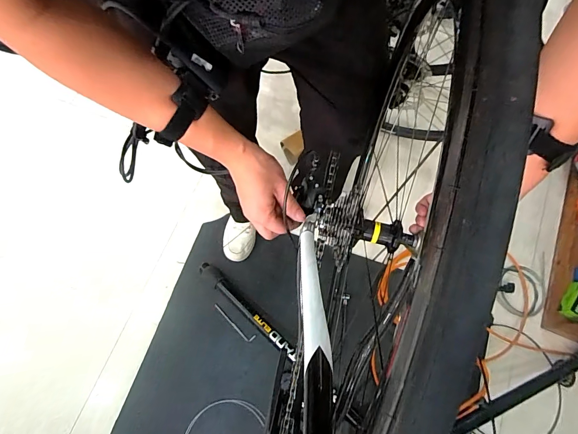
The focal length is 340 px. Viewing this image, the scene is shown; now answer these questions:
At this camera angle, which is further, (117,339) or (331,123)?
(117,339)

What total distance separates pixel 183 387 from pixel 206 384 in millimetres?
73

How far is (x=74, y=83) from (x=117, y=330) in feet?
3.386

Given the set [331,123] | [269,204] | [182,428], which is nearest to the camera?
[269,204]

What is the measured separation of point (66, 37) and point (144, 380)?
1079mm

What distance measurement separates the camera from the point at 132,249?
1.153m

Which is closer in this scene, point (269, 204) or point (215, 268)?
point (269, 204)

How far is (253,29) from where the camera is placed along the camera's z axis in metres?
0.363

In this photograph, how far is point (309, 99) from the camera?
2.366 feet

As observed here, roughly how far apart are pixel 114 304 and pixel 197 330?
284mm

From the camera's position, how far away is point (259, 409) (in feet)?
3.493

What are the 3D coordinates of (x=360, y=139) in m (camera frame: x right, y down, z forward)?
(0.152, -0.165, 0.731)

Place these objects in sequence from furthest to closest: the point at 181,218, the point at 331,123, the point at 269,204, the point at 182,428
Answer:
1. the point at 181,218
2. the point at 182,428
3. the point at 331,123
4. the point at 269,204

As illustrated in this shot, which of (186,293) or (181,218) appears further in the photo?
(181,218)

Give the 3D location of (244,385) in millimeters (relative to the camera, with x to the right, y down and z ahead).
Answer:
(-142, 536, 1094)

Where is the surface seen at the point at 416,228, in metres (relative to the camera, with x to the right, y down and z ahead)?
(0.171, 0.015, 0.460)

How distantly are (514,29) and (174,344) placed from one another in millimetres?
1176

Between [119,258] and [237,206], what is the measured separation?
417mm

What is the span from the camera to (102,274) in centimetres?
107.8

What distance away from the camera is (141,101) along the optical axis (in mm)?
339

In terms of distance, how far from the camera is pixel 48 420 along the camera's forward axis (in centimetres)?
108.9

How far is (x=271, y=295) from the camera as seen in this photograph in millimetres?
1153

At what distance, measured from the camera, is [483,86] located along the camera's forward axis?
0.145 m
